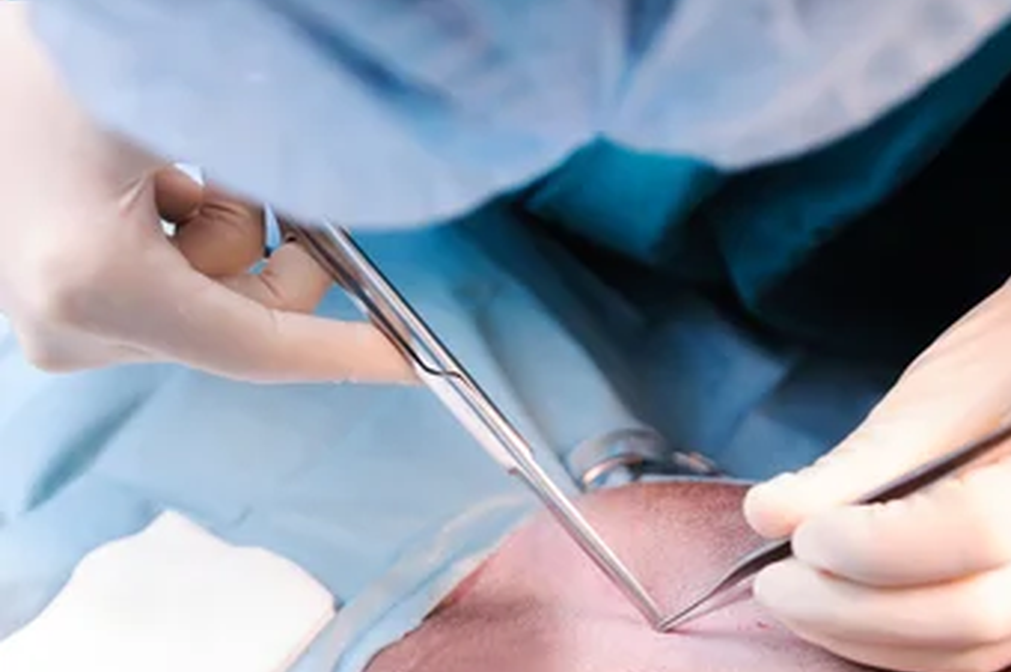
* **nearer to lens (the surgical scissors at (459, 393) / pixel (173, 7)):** pixel (173, 7)
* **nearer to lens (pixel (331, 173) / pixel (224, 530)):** pixel (331, 173)
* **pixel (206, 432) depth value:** 23.5 in
